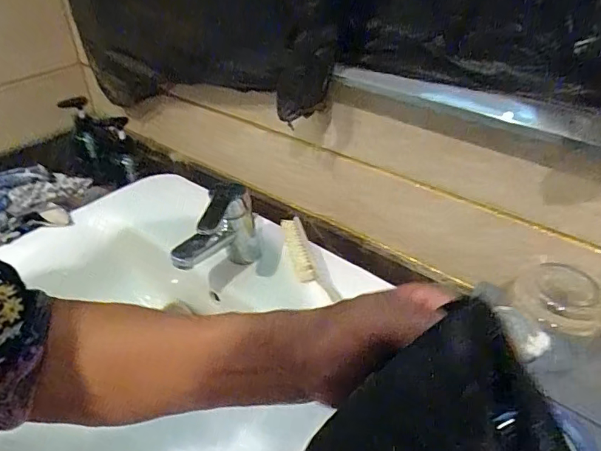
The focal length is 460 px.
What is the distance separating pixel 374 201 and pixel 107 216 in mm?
399

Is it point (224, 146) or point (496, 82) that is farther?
point (224, 146)

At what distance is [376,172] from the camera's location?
0.59 m

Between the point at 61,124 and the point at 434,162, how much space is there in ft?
2.47

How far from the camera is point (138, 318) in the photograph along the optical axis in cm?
29.7

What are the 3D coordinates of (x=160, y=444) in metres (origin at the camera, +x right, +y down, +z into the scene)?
(-0.158, 0.246, 0.516)

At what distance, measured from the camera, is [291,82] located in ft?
1.81

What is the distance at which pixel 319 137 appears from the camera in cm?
61.0

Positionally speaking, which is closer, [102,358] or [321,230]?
[102,358]

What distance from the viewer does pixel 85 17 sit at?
0.74 metres

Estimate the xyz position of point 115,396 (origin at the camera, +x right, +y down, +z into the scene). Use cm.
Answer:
(-11.3, 10.5, 28.0)

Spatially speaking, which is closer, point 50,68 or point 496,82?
point 496,82

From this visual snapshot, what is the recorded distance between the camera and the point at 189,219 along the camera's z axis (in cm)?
67.5

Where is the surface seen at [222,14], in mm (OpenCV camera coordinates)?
(-84, -227, 494)

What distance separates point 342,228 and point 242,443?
30.9cm

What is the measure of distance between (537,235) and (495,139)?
120 millimetres

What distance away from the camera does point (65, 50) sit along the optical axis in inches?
33.59

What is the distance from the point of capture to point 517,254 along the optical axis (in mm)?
525

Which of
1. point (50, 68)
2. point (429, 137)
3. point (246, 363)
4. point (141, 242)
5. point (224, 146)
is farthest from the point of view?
point (50, 68)

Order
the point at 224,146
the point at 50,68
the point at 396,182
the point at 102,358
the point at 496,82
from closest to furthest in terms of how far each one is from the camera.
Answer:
the point at 102,358 → the point at 496,82 → the point at 396,182 → the point at 224,146 → the point at 50,68

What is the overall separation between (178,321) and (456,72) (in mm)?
343

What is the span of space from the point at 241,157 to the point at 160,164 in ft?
0.63

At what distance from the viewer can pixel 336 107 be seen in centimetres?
57.0
